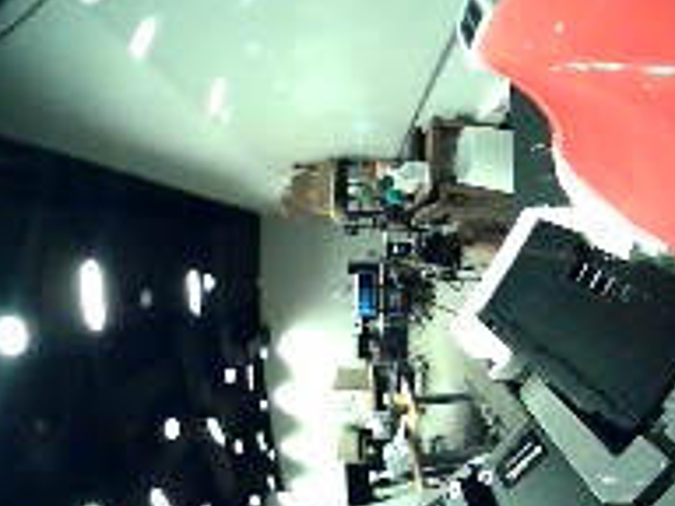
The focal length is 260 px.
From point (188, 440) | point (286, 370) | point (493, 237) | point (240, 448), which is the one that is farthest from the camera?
point (286, 370)

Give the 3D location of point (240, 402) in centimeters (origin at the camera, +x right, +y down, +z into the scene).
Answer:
(-229.2, 322.9, 543.7)

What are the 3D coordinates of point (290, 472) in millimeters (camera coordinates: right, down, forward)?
(-1650, 5936, 6068)

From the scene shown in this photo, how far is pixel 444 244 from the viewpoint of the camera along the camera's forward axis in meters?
3.16

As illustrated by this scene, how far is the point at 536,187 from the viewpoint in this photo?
0.51 meters

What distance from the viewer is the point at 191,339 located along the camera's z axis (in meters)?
4.50

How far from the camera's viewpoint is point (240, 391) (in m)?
5.56

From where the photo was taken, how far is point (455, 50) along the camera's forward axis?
81.8 centimetres

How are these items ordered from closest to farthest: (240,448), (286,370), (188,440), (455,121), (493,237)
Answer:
(455,121) → (493,237) → (188,440) → (240,448) → (286,370)

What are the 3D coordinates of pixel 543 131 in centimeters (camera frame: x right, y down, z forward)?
(46.0, -29.9, 47.3)

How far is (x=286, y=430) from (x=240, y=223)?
17.636 feet

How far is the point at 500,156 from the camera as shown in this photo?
0.99 metres

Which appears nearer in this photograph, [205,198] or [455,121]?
[455,121]

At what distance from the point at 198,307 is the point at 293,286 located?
2.83m

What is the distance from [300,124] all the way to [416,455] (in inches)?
92.86

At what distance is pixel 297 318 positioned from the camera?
6669 millimetres

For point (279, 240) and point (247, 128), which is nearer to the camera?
point (247, 128)

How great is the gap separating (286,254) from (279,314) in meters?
1.52

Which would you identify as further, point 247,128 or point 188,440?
point 188,440

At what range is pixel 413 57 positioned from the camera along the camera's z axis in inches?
36.40

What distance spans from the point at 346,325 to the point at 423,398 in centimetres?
407.2

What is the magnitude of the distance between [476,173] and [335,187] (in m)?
1.46

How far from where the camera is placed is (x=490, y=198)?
131.1cm
